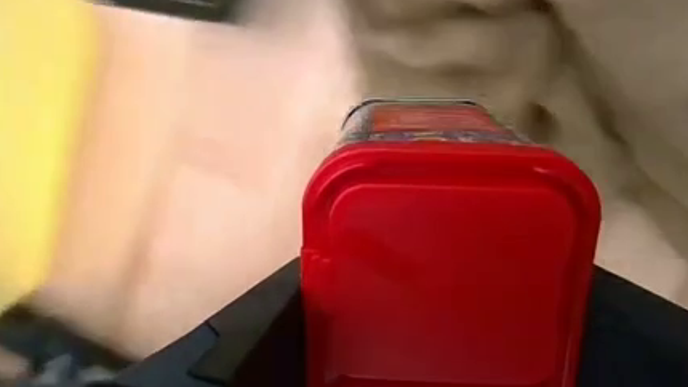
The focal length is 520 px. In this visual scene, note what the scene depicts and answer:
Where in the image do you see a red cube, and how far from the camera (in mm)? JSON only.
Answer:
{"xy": [447, 285], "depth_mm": 78}

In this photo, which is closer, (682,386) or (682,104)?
(682,386)

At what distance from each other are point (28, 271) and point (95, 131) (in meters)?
0.090

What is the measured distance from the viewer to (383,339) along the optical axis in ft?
0.266

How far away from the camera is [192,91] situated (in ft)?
0.805

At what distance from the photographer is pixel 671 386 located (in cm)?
6.0

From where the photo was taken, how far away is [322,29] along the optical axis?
22.5 cm

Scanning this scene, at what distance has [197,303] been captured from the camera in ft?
0.890

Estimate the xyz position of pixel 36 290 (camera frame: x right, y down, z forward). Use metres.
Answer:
(-0.169, 0.053, 0.294)

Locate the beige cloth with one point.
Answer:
(583, 47)

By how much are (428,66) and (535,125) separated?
42mm

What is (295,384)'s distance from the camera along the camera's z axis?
8.4cm

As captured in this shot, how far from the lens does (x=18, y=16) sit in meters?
0.259

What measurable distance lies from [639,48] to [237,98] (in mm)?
169

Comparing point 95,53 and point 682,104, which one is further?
point 95,53

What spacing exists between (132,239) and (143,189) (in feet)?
0.092

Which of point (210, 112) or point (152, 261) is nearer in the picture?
point (210, 112)

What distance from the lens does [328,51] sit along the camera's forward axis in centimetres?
22.7

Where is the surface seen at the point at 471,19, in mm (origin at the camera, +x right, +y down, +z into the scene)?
(40, -54, 158)
